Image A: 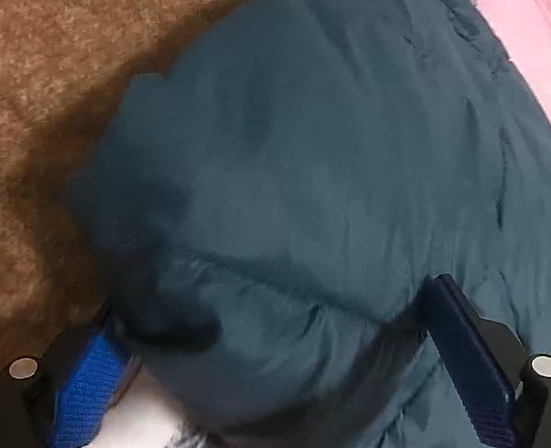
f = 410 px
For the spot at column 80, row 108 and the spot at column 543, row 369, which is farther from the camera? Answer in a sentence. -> It's the spot at column 80, row 108.
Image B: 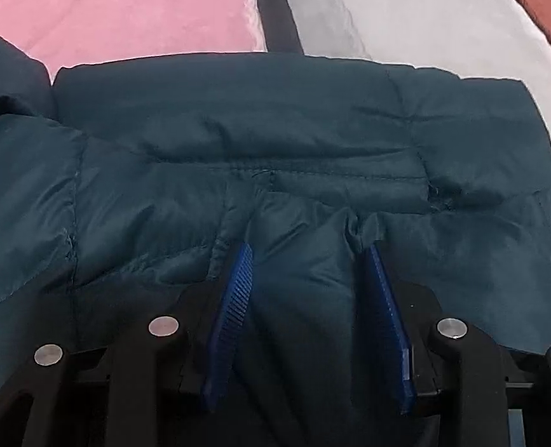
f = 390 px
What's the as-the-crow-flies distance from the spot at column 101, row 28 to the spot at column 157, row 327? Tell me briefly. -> 0.255 m
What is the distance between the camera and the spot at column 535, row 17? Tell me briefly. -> Looks like 0.341 m.
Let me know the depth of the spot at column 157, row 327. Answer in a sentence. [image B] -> The camera is 0.085 m from the spot at column 157, row 327.
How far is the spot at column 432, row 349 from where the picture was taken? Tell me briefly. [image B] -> Estimated at 0.077 m.
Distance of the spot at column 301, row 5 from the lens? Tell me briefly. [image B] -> Around 0.284 m.
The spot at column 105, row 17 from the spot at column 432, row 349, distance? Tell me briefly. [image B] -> roughly 0.302 m
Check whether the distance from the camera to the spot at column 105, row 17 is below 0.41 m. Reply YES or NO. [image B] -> YES.
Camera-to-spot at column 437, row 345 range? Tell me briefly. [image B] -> Estimated at 0.076 m.
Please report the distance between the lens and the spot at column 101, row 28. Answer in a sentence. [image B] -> Its depth is about 0.247 m.
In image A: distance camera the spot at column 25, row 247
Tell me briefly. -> Roughly 0.110 m from the viewpoint.
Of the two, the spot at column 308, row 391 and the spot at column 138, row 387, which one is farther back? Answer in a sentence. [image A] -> The spot at column 138, row 387 is deeper.
